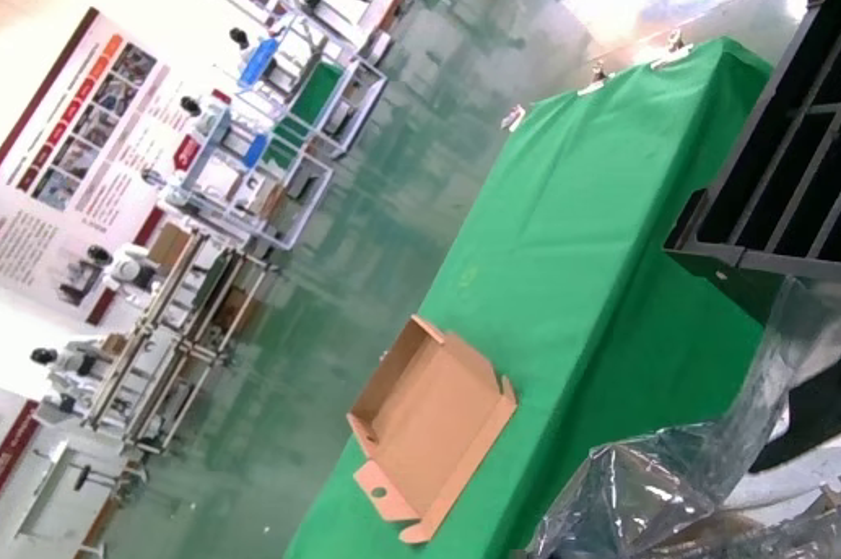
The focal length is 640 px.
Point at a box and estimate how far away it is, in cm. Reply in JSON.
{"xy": [435, 407], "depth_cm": 105.4}
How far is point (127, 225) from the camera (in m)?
7.337
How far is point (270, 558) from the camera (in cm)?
358.9
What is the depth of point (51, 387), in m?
6.996
